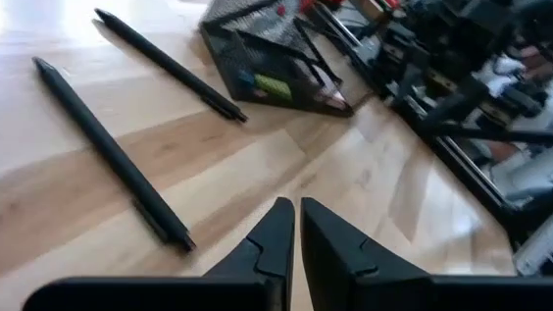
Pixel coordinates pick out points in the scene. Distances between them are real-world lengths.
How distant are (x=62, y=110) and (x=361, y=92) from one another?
0.441m

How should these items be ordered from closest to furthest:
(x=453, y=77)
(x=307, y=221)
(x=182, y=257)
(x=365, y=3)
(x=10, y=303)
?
(x=307, y=221), (x=10, y=303), (x=182, y=257), (x=453, y=77), (x=365, y=3)

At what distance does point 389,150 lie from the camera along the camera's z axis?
1.447 ft

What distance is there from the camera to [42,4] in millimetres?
215

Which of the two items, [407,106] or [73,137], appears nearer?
[73,137]

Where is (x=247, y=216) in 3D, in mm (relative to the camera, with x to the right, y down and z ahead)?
(-19, 40, 207)

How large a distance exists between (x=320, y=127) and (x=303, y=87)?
0.051m

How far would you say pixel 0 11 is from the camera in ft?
0.623

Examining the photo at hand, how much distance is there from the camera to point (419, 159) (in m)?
0.495

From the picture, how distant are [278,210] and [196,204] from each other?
4.20 inches

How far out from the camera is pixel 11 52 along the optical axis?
0.575 feet

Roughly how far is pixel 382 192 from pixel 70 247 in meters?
0.297

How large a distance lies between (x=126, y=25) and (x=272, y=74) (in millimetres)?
145

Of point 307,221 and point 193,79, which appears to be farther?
point 193,79

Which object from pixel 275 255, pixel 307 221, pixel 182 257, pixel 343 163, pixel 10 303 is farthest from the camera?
pixel 343 163

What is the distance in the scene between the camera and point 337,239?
0.074 meters

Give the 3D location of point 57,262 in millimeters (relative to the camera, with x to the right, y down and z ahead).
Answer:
(-91, 44, 128)

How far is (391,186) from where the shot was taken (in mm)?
372

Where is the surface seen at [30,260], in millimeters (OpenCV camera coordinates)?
(-98, 42, 123)

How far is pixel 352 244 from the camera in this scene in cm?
7.1

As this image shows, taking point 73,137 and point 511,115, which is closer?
point 73,137

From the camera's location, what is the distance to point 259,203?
8.70 inches

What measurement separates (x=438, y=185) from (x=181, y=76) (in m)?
0.405
